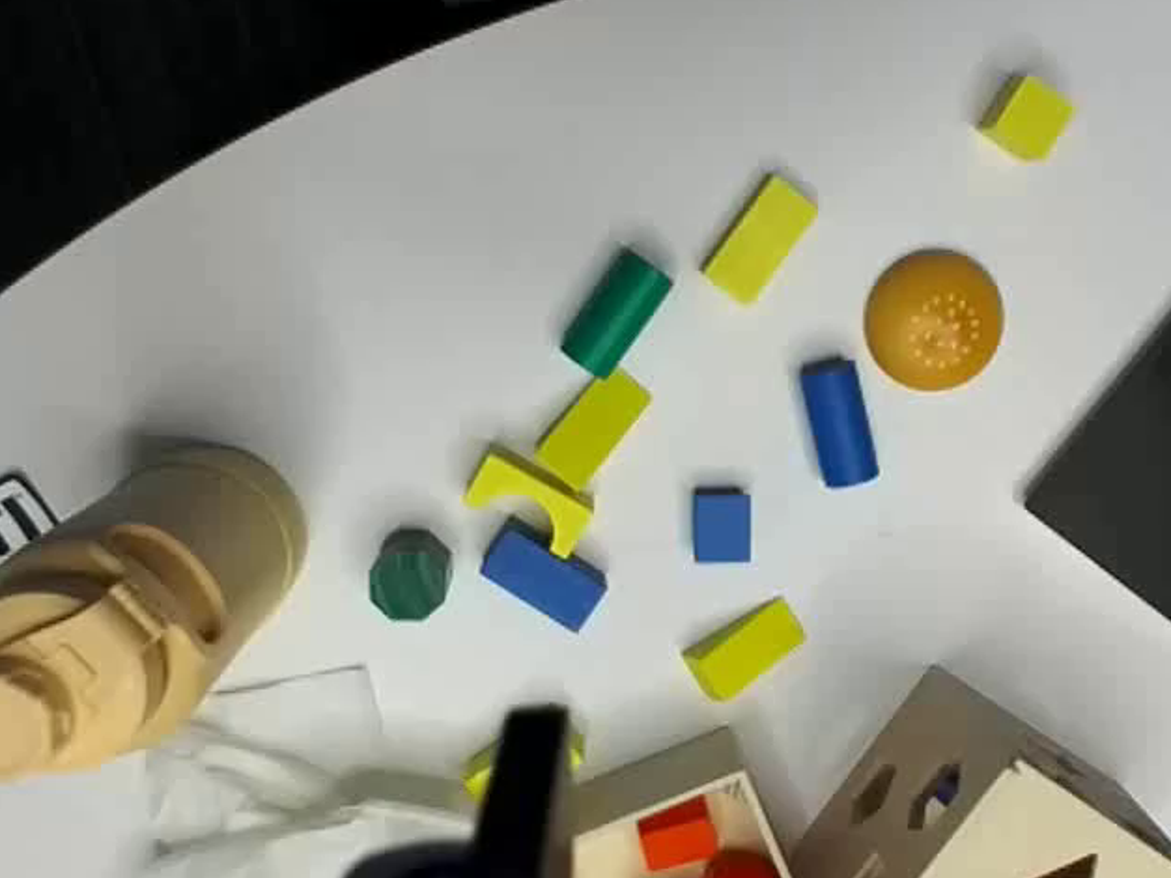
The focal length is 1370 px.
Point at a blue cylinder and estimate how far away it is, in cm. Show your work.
Location: (830, 378)
Endpoints: (825, 358), (852, 484)
Span in pixels = √((852 − 825)² + (484 − 358)²) = 129 px
Real span ≈ 6.6 cm
Depth = focal length × real span / span in pixels = 1370 × 6.6 / 129 = 70.1 cm
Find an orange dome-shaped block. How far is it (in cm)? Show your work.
Location: (931, 297)
Endpoints: (933, 249), (933, 389)
Span in pixels = 389 − 249 = 140 px
Real span ≈ 7.0 cm
Depth = focal length × real span / span in pixels = 1370 × 7.0 / 140 = 68.5 cm
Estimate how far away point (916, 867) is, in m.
0.651
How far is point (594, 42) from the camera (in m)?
0.663
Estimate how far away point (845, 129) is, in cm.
68.1
